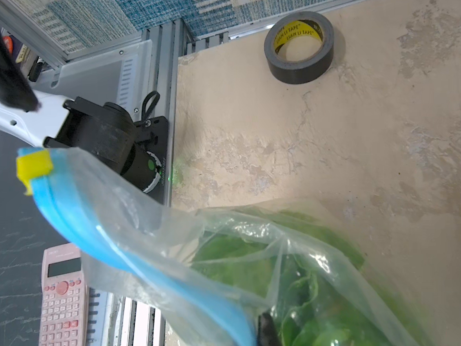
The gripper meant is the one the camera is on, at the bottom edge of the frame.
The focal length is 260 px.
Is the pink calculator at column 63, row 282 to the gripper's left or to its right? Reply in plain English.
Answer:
To bring the tool in line with the pink calculator at column 63, row 282, nudge it left.
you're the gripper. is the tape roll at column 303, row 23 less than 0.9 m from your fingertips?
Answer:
yes
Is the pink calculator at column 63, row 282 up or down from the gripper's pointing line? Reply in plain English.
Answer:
In the end effector's frame, the vertical direction toward the pink calculator at column 63, row 282 is down.
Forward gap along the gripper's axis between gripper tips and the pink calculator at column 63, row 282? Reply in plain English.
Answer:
To be level with the pink calculator at column 63, row 282, the gripper must still advance 0.226 m.
